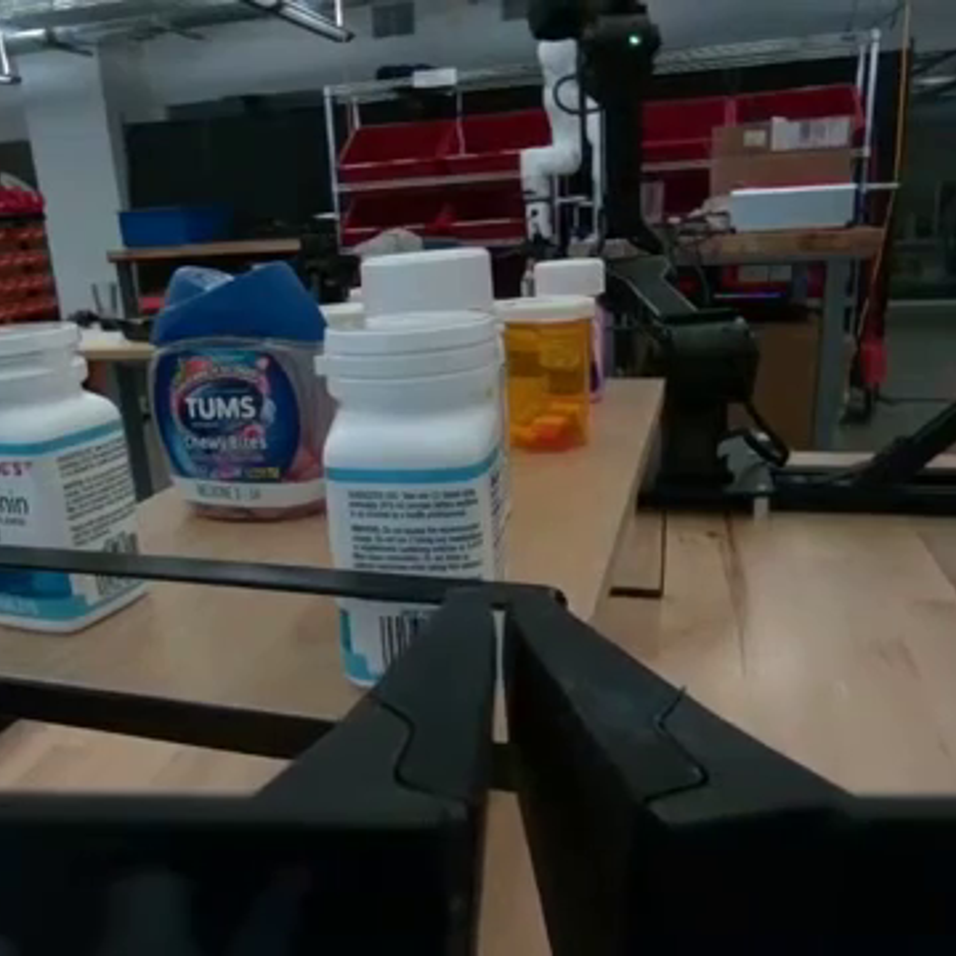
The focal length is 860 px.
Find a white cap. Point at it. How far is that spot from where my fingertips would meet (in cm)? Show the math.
Where the fingertips would meet: at (510, 636), depth ≈ 11.0 cm
White cap: at (415, 280), depth ≈ 26.9 cm
Ahead = object depth - fingertip depth = 26.9 - 11.0 = 15.9 cm
Right of the fingertips ≈ -1.5 cm
Down from the fingertips ≈ -8.4 cm
Total distance = sqrt(ahead^2 + right^2 + down^2) = sqrt(15.9^2 + (-1.5)^2 + (-8.4)^2) = 18.0 cm
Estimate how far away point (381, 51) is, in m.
4.46
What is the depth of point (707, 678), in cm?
47.6
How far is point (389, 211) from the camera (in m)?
4.15
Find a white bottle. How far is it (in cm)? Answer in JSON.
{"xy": [27, 447], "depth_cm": 22.4}
